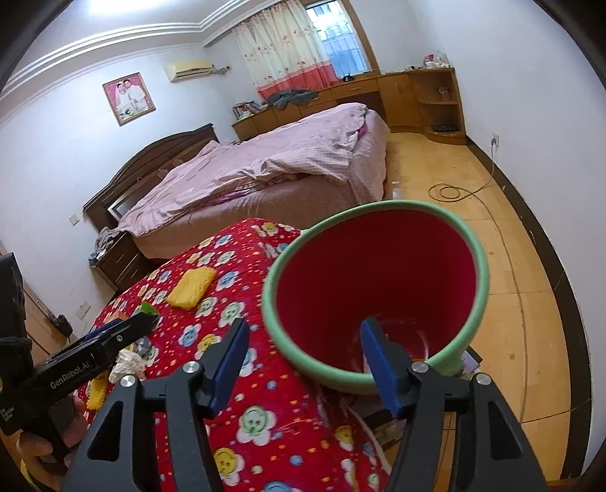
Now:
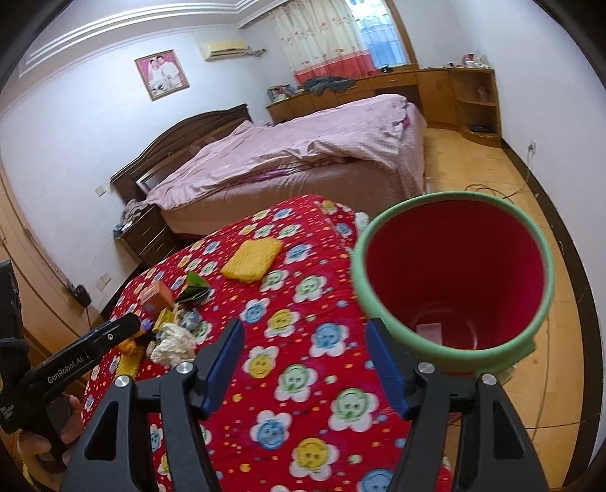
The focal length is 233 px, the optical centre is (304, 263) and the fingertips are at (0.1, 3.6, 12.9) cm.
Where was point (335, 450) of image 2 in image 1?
[242, 460]
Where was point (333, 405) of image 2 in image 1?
[240, 420]
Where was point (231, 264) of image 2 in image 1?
[174, 293]
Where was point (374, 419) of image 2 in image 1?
[272, 435]
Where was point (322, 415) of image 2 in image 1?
[232, 429]
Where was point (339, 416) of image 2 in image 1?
[244, 430]
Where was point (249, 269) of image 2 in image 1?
[186, 297]
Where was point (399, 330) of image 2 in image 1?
[293, 353]
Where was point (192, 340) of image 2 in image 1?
[141, 363]
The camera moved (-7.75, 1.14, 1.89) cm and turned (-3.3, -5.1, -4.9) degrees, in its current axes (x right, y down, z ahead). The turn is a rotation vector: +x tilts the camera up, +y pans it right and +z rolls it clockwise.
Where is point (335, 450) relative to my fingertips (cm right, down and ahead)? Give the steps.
Match in image 1: (242, 460)
Lens distortion: too large to triangulate
Depth by eye: about 13.3 cm
Right of the camera: about 2.4 cm
Down from the camera: about 14.3 cm
Offset = (right, down, depth) - fingertips = (2.4, 14.3, 13.3) - (0.1, 3.6, 12.9) = (2.3, 10.7, 0.4) cm
Between the fingers? no
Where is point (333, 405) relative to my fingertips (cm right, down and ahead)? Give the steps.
Match in image 1: (240, 420)
Lens distortion: too large to triangulate
Depth by eye: about 16.4 cm
Right of the camera: about 2.4 cm
Down from the camera: about 11.6 cm
Offset = (right, down, depth) - fingertips = (2.4, 11.6, 16.4) - (0.1, 3.6, 12.9) = (2.3, 8.0, 3.5) cm
Between the fingers? no
